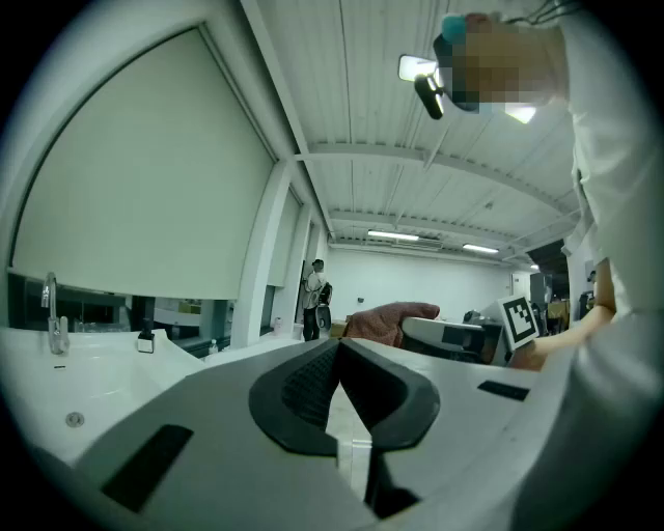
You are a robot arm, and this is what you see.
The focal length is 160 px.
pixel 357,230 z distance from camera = 386.8 centimeters
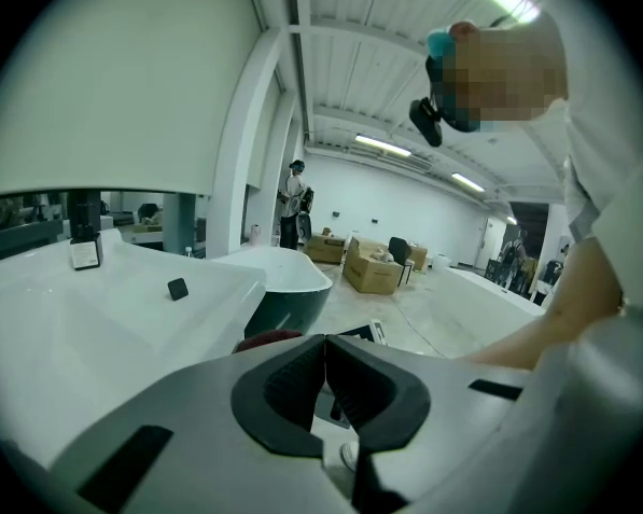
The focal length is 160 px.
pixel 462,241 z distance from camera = 441.6 centimeters
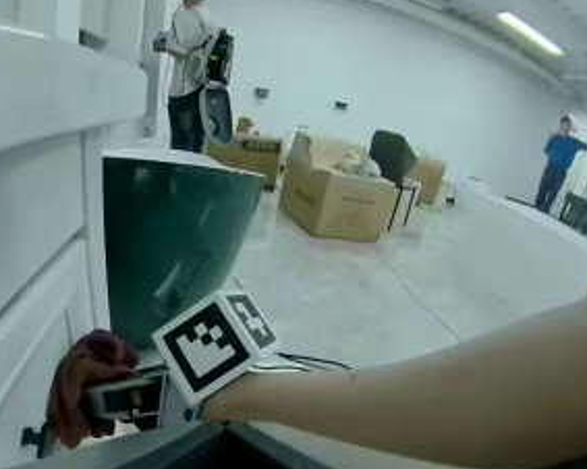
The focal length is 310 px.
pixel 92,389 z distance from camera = 22.9 centimeters
